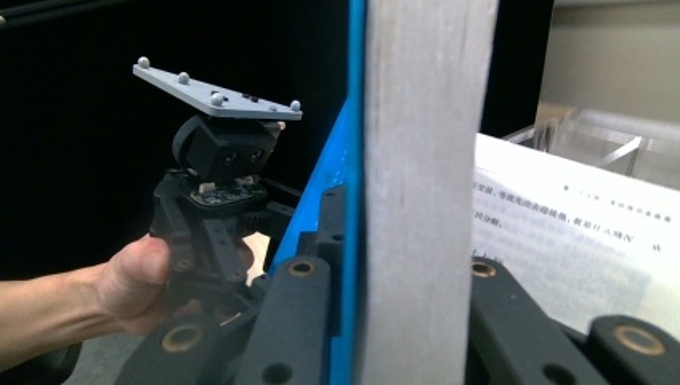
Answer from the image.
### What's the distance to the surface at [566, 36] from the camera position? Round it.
It's about 130 cm away.

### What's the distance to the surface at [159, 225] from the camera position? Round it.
It's about 20 cm away.

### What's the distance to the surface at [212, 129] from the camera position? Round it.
It's about 21 cm away.

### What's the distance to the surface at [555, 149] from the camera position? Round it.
It's about 35 cm away.

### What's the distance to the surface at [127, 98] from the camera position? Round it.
It's about 82 cm away.

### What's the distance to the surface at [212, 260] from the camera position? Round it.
It's about 17 cm away.

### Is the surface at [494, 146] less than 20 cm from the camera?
no

